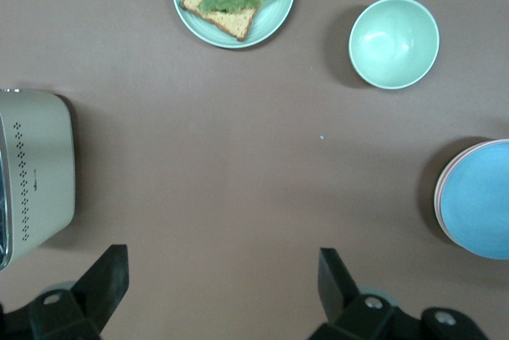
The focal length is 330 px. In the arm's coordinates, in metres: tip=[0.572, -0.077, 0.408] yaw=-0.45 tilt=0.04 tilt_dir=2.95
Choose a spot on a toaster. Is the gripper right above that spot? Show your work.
Toaster: at (22, 130)
Where the gripper would land: (247, 155)
Error right in the picture ~ -0.306 m
Error up in the picture ~ 0.057 m
Picture right, in the arm's axes = (cos(yaw), sin(yaw)) = (cos(-0.45), sin(-0.45)) = (0.900, -0.435)
Picture up, in the arm's axes = (-sin(yaw), cos(yaw)) = (0.435, 0.900)
Move = error right * picture right + error up * picture up = -0.306 * (0.900, -0.435) + 0.057 * (0.435, 0.900) = (-0.251, 0.184) m
New position = tip + move = (0.572, -0.077) + (-0.251, 0.184) = (0.321, 0.107) m
Length of the move = sqrt((-0.251)**2 + 0.184**2) = 0.311 m
Lined up (within 0.02 m)? 0.311 >= 0.02, so no
